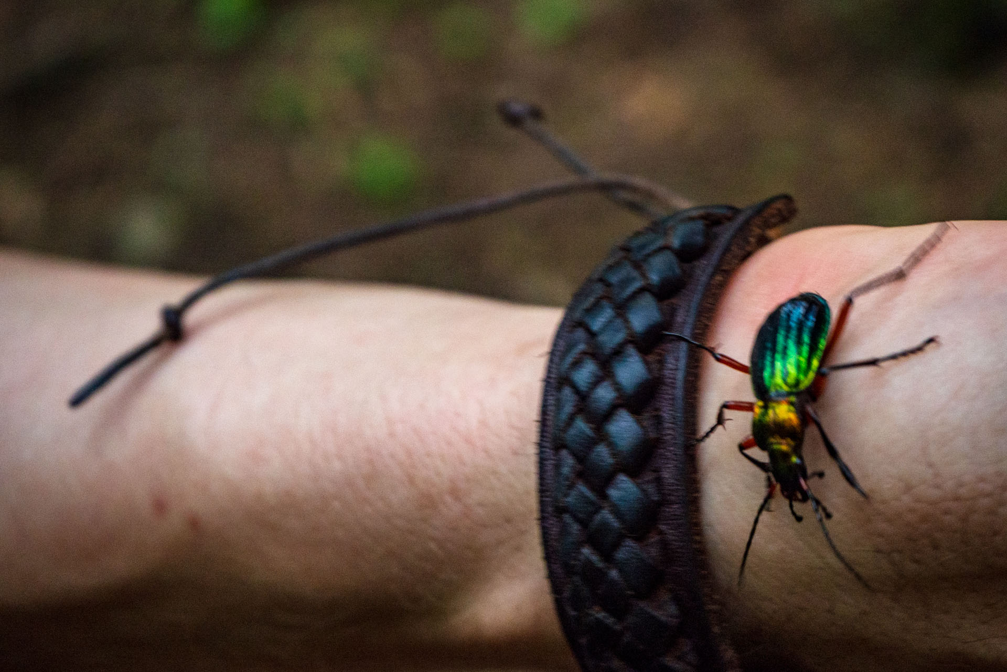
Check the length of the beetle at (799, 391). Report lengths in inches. 1.7
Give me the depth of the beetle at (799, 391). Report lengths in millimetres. 132
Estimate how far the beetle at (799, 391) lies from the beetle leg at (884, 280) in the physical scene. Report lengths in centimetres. 1.5
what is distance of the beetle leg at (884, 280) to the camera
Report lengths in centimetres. 13.6
